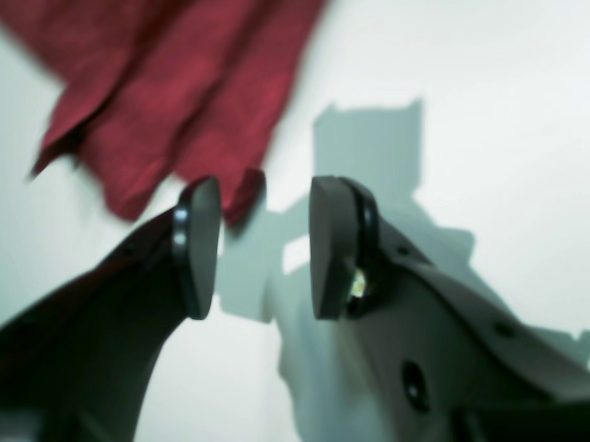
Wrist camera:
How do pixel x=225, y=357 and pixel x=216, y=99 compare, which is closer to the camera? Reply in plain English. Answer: Measured from the camera, the closer of pixel x=225, y=357 and pixel x=216, y=99 is pixel x=216, y=99.
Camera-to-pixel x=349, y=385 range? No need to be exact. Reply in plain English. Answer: The camera's distance to pixel x=349, y=385 comes out to 15 cm.
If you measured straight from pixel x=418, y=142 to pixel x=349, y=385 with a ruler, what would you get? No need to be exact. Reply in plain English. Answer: The direct distance between pixel x=418, y=142 and pixel x=349, y=385 works out to 10 cm.
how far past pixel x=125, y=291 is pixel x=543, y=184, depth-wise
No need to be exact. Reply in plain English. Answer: The depth of pixel x=543, y=184 exceeds that of pixel x=125, y=291 by 3 cm.
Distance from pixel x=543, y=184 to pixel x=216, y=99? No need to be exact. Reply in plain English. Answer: The real-world distance between pixel x=216, y=99 and pixel x=543, y=184 is approximately 12 cm.
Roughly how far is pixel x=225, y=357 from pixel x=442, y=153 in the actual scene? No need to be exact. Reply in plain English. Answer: The real-world distance between pixel x=225, y=357 and pixel x=442, y=153 is approximately 15 cm.
